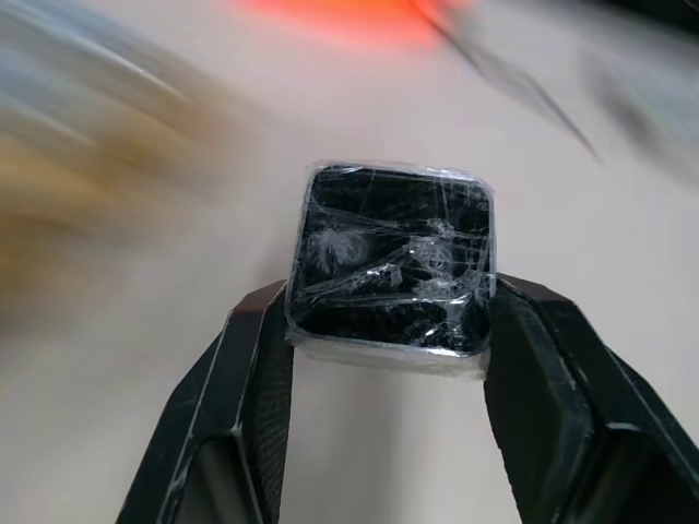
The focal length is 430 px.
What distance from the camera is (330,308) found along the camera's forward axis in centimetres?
8.4

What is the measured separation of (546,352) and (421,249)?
0.107 ft

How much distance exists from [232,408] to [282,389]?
1.9 cm

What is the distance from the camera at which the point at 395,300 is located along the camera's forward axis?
8.4 centimetres

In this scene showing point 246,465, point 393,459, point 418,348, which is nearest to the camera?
point 246,465

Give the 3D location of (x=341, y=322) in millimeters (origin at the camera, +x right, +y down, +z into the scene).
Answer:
(0, 12, 83)

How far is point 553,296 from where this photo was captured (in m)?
0.079

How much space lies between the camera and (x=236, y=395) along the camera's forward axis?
61 mm

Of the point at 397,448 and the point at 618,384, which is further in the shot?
the point at 397,448

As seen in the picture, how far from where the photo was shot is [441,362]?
82 millimetres

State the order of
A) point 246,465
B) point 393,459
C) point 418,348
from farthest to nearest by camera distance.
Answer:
point 393,459, point 418,348, point 246,465

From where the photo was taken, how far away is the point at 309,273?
88mm

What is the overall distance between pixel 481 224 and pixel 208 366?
0.201ft

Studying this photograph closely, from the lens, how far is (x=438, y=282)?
0.281 feet

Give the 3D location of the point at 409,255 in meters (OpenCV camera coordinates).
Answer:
(0.013, -0.001, 0.088)

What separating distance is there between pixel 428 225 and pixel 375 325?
0.082 feet

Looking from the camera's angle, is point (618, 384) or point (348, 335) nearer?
point (618, 384)

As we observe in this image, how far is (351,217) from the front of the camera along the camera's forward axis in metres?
0.094

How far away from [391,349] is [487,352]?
0.018 m

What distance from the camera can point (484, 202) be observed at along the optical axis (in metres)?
0.094

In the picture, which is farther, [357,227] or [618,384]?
[357,227]

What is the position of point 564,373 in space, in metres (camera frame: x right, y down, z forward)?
(0.032, 0.016, 0.062)
